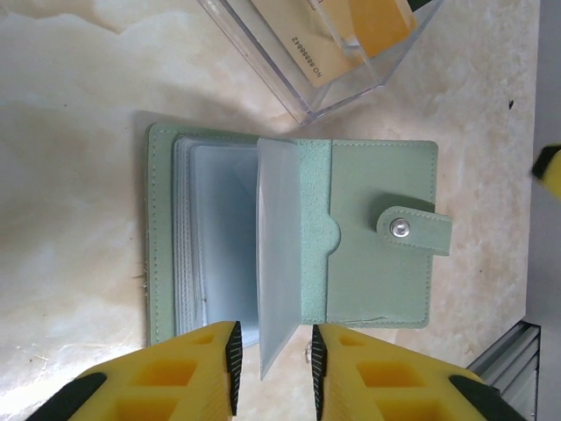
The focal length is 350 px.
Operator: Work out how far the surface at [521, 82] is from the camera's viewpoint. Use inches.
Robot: About 17.6 in
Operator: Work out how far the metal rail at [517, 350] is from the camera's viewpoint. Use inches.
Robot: About 19.6 in
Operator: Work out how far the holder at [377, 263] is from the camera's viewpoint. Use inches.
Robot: About 7.3 in
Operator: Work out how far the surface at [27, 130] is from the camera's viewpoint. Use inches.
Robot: About 4.5 in
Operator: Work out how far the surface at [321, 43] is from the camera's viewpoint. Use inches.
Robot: About 6.8 in
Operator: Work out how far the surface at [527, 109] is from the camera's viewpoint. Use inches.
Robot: About 18.4 in
